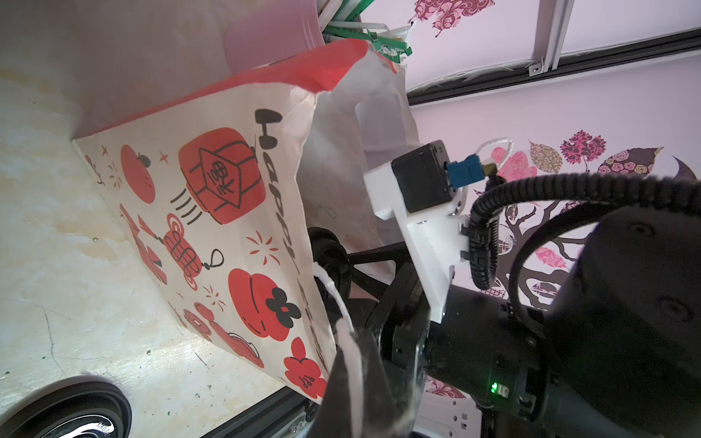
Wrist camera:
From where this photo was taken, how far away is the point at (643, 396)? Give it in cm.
7.7

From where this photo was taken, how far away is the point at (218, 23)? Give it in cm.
31.7

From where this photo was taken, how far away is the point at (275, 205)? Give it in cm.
10.5

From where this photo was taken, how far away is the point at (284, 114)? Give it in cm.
8.4

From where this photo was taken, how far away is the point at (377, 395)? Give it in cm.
6.4

